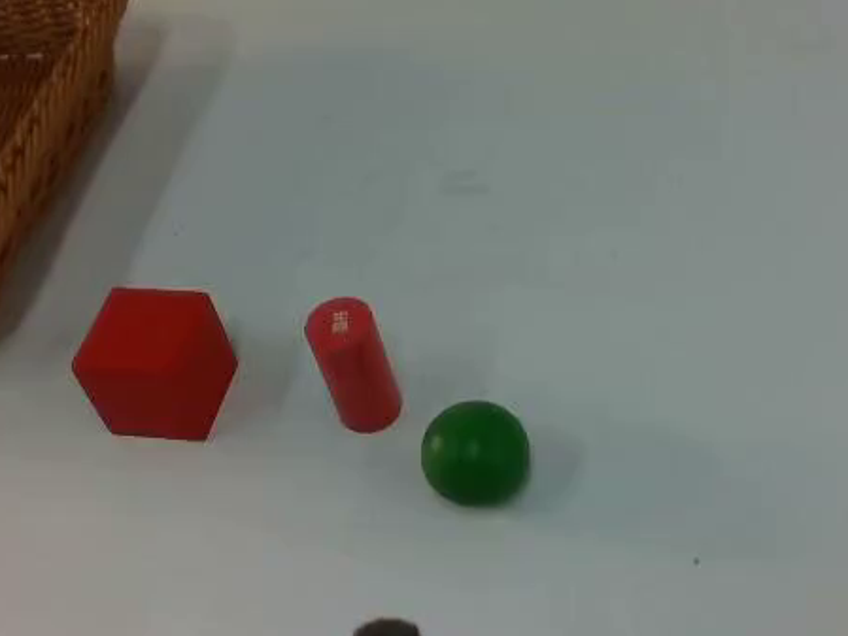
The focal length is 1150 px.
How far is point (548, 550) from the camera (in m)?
0.457
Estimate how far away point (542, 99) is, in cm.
64.8
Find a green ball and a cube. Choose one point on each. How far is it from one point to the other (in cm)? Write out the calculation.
Green ball: at (476, 446), depth ≈ 44.9 cm
Cube: at (153, 365), depth ≈ 48.4 cm
Offset in the image plane ≈ 13.9 cm
Depth offset = 48.4 - 44.9 = 3.5 cm
Distance = √(offset in the image plane² + depth offset²) = √(13.9² + 3.5²) = 14.3 cm
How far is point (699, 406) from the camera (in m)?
0.493
